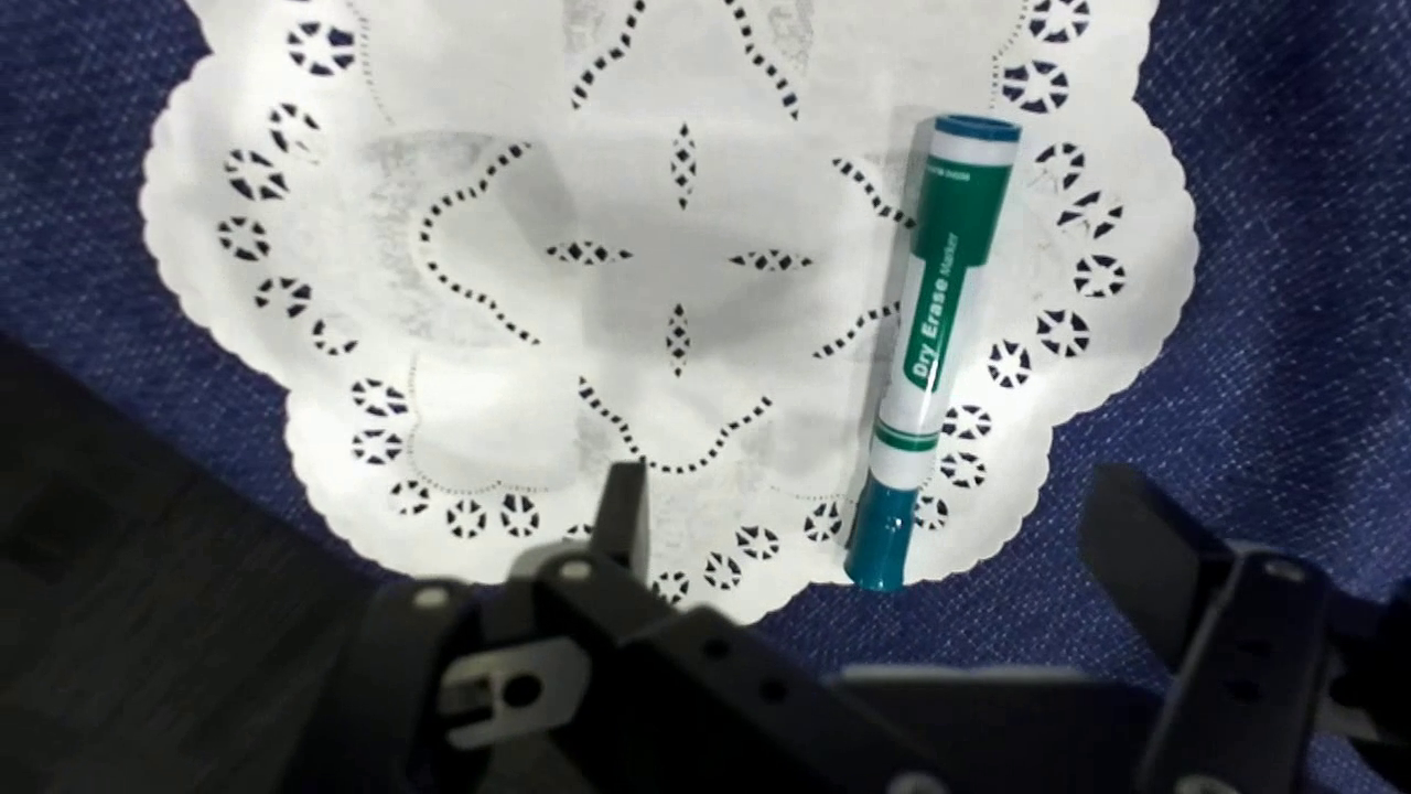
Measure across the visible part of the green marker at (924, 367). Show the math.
Real span ≈ 13.0 cm
Opposite edges: (875, 589), (980, 117)
Span in the image = √((980 − 875)² + (589 − 117)²) = 484 px
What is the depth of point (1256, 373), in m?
0.225
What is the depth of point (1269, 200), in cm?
20.4
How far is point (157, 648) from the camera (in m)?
1.221
